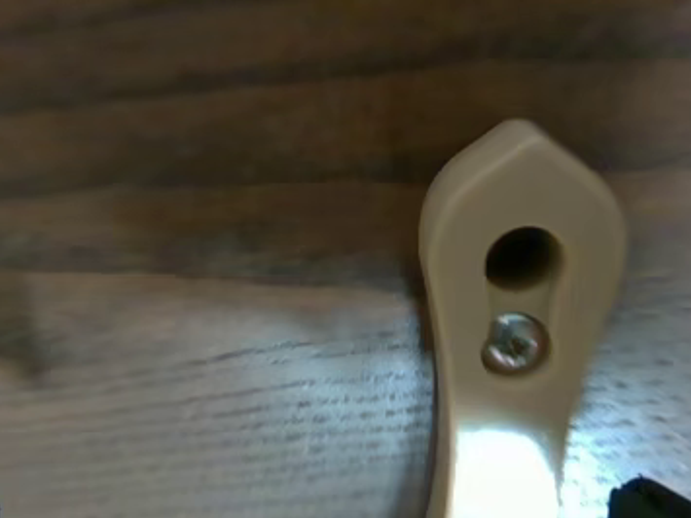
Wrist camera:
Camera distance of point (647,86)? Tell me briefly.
Point (647,86) appears at a camera distance of 3.6 in.
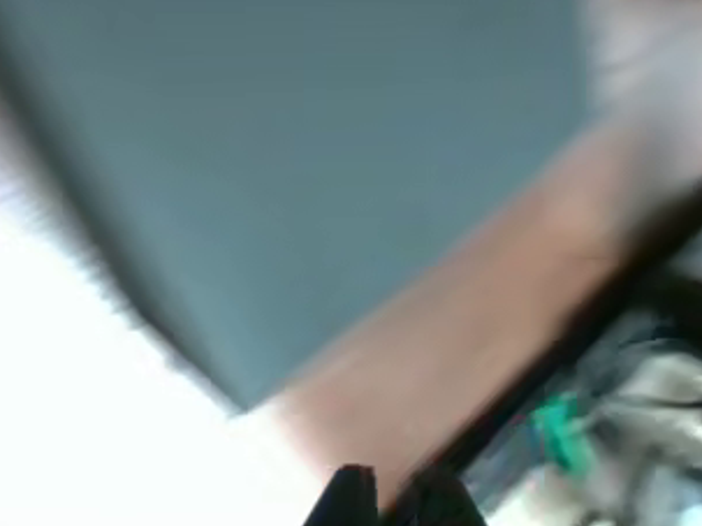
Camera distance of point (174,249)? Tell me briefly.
Point (174,249) appears at a camera distance of 8.4 in.
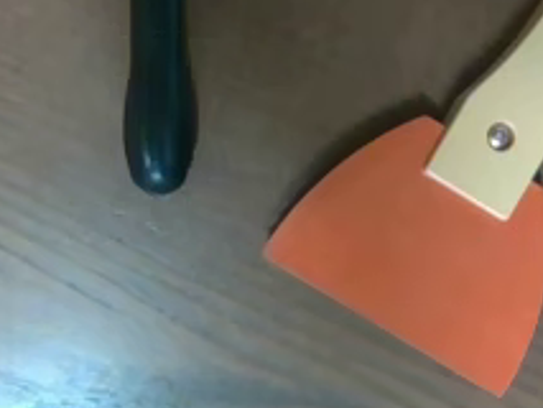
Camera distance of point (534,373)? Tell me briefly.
Point (534,373) appears at a camera distance of 12.2 in.
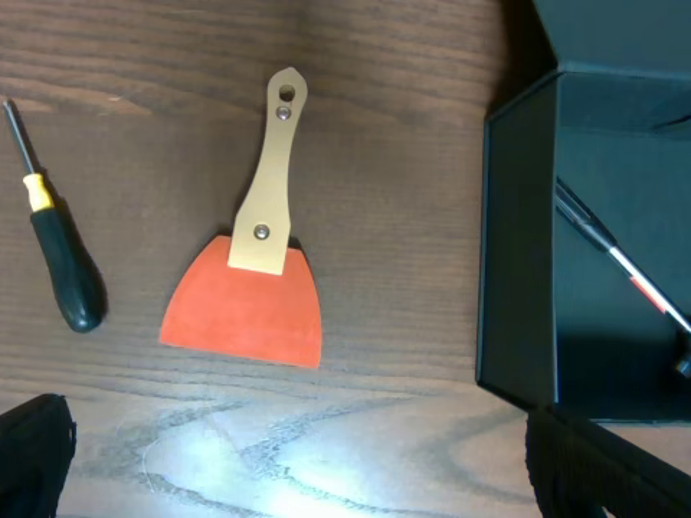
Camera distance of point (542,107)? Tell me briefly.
Point (542,107) appears at a camera distance of 10.3 in.
